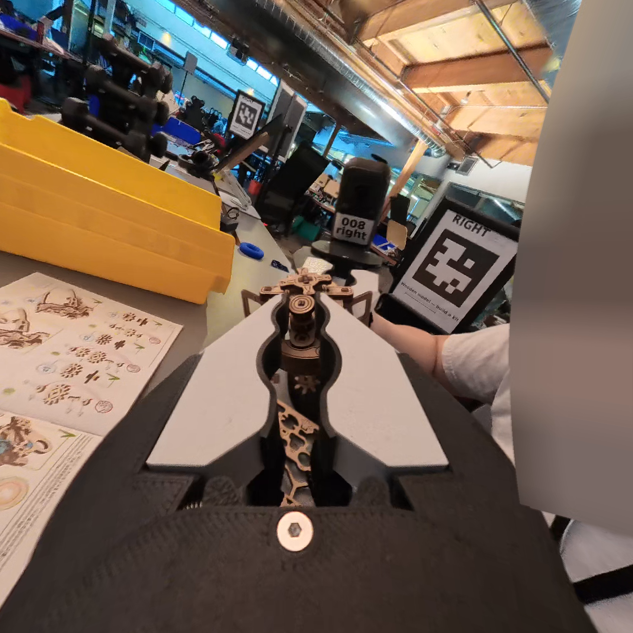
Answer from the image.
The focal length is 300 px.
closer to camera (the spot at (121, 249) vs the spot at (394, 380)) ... the spot at (394, 380)
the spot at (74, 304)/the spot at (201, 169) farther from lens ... the spot at (201, 169)
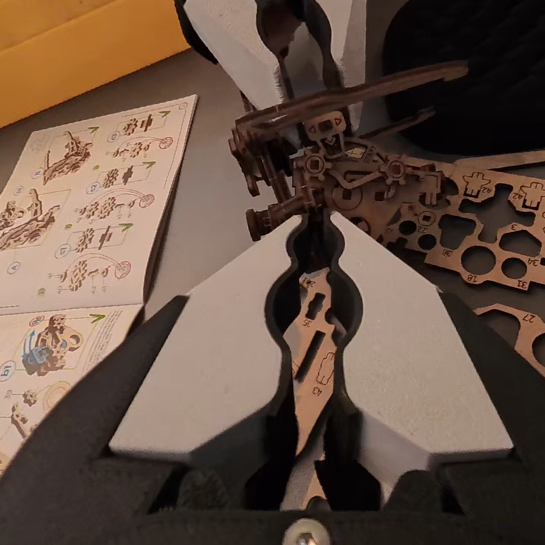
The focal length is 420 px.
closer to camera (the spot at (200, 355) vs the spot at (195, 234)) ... the spot at (200, 355)
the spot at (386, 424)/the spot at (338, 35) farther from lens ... the spot at (338, 35)
